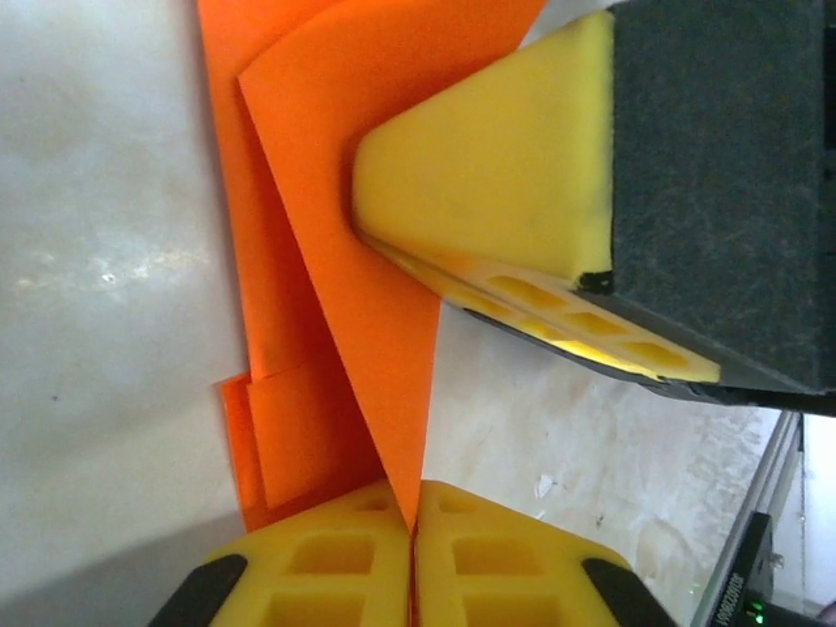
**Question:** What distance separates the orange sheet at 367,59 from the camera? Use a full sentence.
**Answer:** In camera coordinates, the orange sheet at 367,59 has a depth of 0.086 metres.

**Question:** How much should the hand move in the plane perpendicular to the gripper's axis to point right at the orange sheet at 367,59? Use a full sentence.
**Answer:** Depth aside, aligning with the orange sheet at 367,59 needs a move of 0.008 metres to the left and 0.073 metres up.

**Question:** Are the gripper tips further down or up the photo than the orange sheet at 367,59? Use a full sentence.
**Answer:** The gripper tips are further down in the photo.

